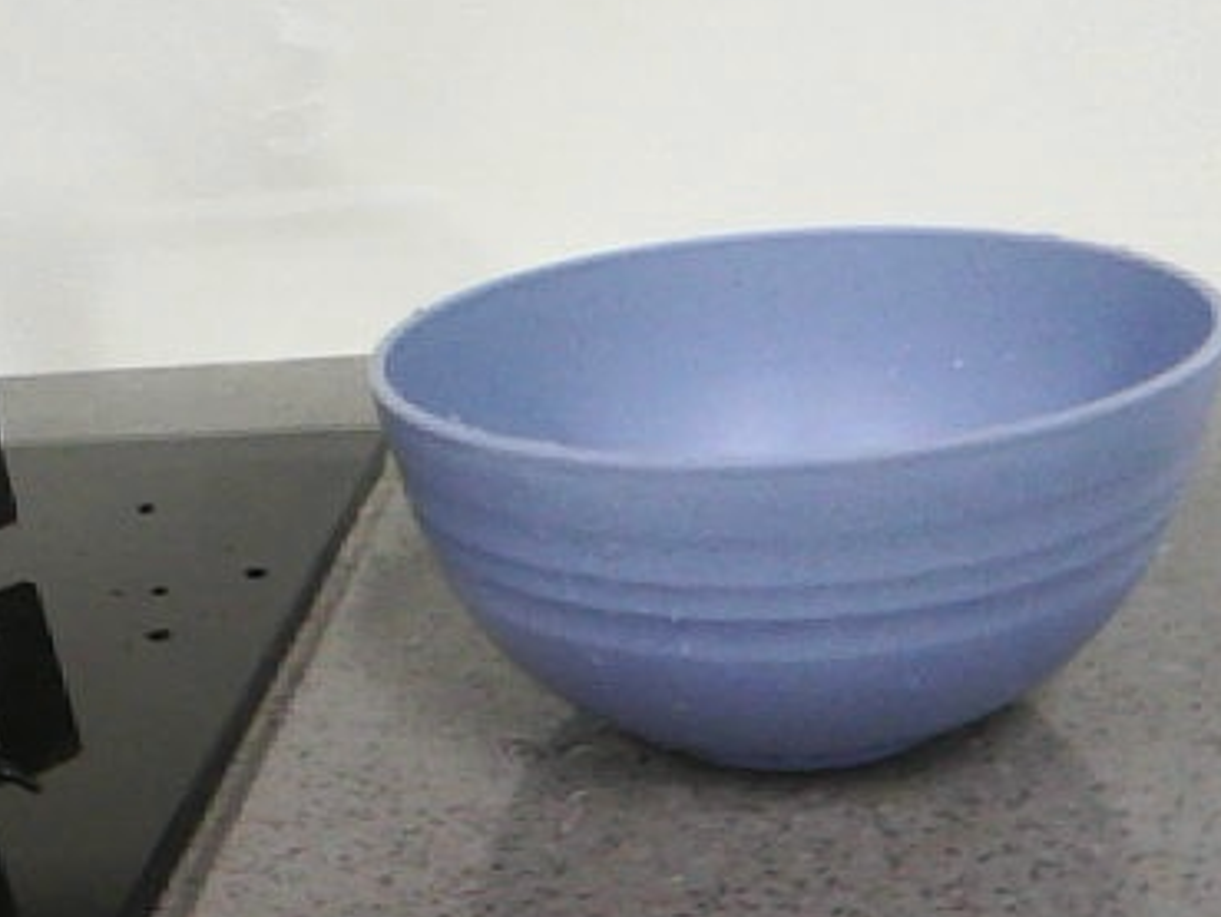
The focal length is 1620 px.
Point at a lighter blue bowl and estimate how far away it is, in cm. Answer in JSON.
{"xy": [789, 498], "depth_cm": 22.7}
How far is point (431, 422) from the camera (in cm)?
25.6
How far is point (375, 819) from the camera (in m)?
0.291
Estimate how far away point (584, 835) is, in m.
0.280
